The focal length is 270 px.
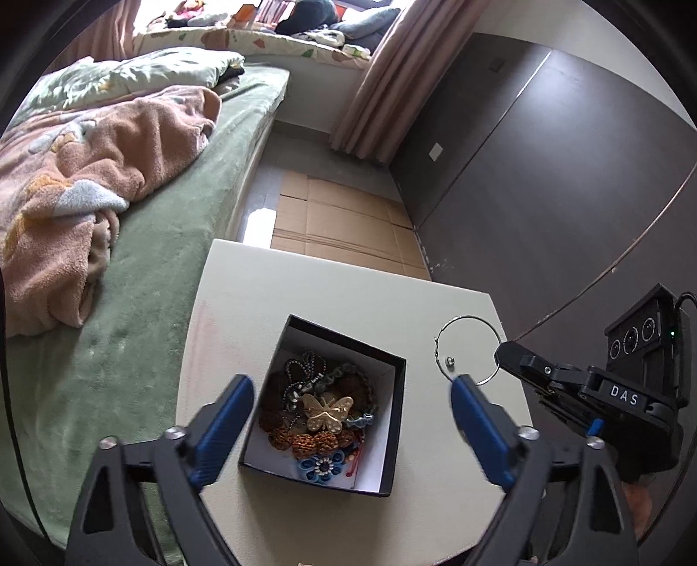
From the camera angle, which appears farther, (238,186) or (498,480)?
(238,186)

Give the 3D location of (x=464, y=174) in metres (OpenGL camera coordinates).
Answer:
(0.493, 0.556, -0.989)

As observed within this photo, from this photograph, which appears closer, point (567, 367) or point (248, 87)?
point (567, 367)

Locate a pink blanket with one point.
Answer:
(100, 173)

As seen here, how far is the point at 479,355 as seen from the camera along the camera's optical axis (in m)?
0.342

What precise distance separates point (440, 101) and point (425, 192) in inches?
23.99

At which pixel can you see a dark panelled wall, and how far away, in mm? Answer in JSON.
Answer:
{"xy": [544, 173], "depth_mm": 620}

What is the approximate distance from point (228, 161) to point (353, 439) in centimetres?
45.2

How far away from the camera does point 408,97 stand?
1.174 meters

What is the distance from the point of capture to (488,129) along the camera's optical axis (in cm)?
84.1

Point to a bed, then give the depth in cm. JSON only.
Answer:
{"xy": [174, 278], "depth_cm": 23.1}

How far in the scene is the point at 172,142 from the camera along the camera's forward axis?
278 mm

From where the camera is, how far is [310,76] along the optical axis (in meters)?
1.110

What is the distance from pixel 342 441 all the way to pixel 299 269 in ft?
0.631

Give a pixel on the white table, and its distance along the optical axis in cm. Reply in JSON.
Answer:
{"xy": [340, 283], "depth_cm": 31.5}

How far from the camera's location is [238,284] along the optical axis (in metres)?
0.259

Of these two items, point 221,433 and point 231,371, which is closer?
point 221,433

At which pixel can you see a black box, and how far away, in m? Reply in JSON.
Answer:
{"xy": [394, 418], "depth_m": 0.191}

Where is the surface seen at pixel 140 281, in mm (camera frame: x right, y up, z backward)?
(-212, 22, -208)

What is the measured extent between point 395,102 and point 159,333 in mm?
1573

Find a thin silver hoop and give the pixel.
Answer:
(468, 320)

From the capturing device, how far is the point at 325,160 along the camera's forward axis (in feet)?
4.597

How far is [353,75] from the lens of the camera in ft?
3.699
